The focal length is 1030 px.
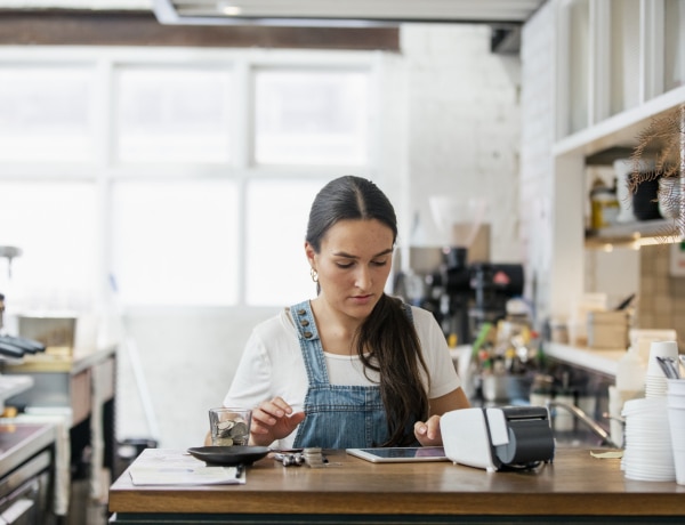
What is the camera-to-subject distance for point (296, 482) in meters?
1.98

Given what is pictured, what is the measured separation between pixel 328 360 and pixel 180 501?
752mm

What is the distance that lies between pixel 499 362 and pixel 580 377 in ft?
1.54

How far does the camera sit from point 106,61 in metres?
6.98

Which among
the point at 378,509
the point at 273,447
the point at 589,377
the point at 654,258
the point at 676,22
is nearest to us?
the point at 378,509

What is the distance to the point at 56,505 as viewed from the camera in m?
4.36

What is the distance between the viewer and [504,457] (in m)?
2.07

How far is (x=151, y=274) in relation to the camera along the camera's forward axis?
23.2 ft

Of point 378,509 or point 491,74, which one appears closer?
point 378,509

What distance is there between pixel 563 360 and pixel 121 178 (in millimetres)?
3585

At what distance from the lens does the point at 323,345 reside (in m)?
2.59

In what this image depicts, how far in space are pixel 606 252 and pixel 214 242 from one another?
279 cm

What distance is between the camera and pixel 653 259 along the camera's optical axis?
6199mm

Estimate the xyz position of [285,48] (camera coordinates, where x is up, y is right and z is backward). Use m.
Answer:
(1.45, -0.38, -6.96)

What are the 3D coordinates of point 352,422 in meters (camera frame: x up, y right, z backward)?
(-0.39, 0.02, -2.53)

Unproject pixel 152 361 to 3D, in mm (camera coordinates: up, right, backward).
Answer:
(-665, -1280, -6926)

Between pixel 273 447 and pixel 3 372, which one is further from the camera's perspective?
pixel 3 372

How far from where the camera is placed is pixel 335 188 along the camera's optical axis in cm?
258

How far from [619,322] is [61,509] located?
8.29 ft

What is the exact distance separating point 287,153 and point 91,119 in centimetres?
135

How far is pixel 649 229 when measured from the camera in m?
4.07

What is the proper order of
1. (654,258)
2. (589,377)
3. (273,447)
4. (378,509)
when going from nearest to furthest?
(378,509) → (273,447) → (589,377) → (654,258)

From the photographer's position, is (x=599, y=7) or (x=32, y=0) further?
(x=32, y=0)
